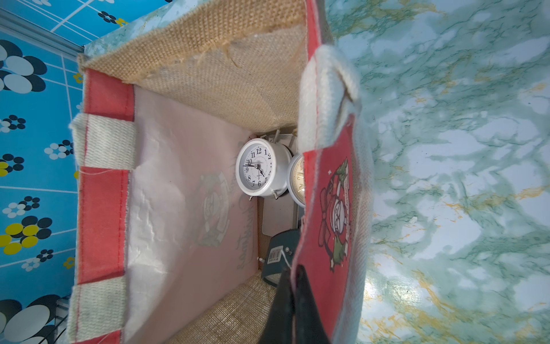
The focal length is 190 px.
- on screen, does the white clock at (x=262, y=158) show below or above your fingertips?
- In the image, the white clock at (x=262, y=158) is above the fingertips.
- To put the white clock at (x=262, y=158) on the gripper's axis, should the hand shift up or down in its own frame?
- Move the gripper down.
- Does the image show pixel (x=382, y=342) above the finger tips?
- No.
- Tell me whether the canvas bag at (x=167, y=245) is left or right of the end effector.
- Left, I think.
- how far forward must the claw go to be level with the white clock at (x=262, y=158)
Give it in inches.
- Still 7.9in.
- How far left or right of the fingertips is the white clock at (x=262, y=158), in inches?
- About 1.3in to the left.
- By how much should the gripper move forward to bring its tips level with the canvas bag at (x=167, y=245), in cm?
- 8.3cm along the approach axis.
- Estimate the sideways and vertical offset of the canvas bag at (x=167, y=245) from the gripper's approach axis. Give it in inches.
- It's 4.9in to the left and 2.7in down in the gripper's frame.
